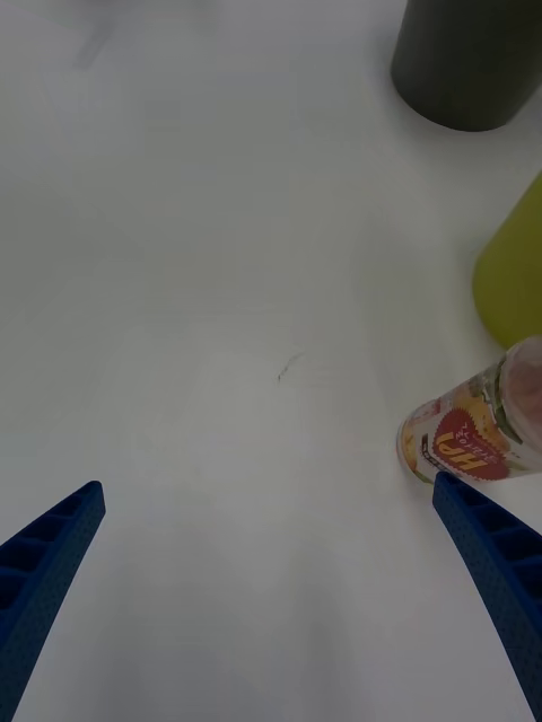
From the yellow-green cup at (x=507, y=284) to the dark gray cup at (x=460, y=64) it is 0.23 m.
